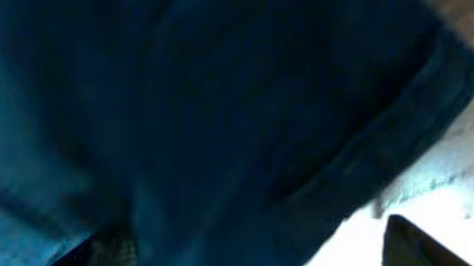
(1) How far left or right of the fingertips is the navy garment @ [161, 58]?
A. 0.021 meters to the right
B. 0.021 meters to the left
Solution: B
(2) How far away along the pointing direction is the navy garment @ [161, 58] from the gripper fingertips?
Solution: 0.014 meters
